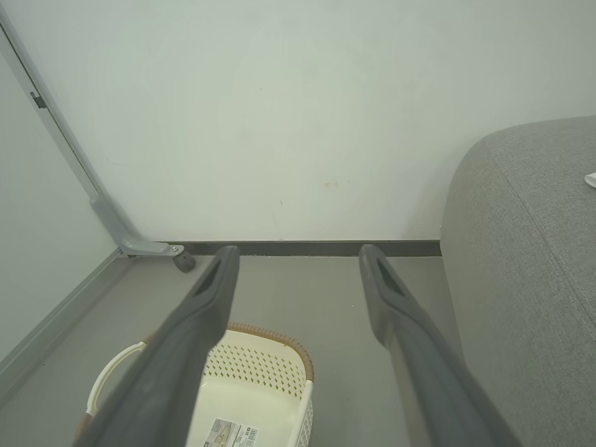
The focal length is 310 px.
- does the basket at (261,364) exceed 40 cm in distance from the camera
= Yes
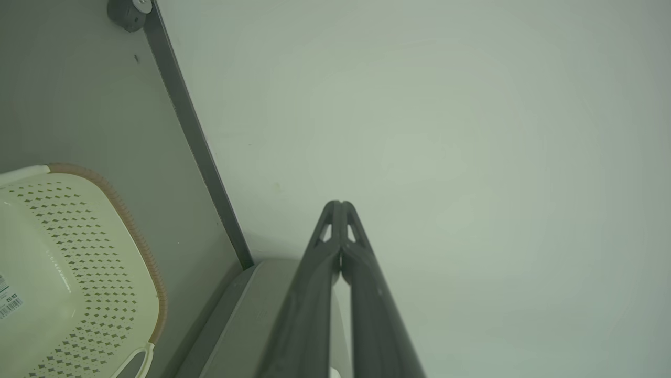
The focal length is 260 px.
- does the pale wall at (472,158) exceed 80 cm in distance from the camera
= No
